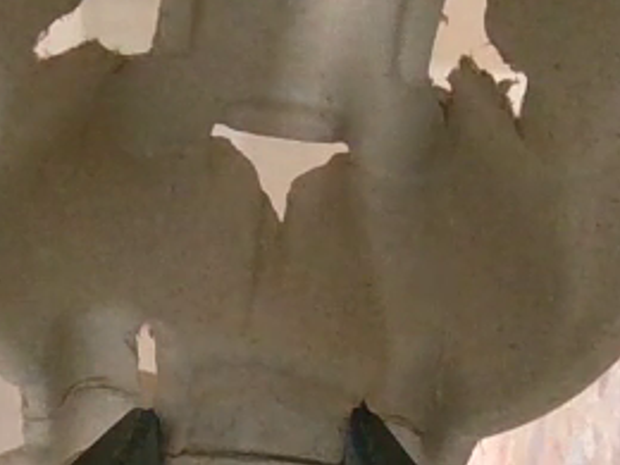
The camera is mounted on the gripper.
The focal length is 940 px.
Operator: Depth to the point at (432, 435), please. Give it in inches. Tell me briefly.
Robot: I'd say 5.5 inches.
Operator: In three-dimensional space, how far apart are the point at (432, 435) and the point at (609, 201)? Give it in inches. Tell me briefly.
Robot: It comes to 1.8 inches.
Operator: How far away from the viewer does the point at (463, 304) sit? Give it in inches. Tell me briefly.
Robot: The depth is 5.4 inches.
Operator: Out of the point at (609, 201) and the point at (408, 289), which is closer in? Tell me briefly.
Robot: The point at (609, 201), it seems.
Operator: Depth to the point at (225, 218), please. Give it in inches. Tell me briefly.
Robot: About 5.5 inches.
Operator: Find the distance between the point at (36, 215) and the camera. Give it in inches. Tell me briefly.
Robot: About 5.1 inches.
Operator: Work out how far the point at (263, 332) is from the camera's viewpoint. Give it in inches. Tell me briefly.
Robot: The depth is 5.4 inches.
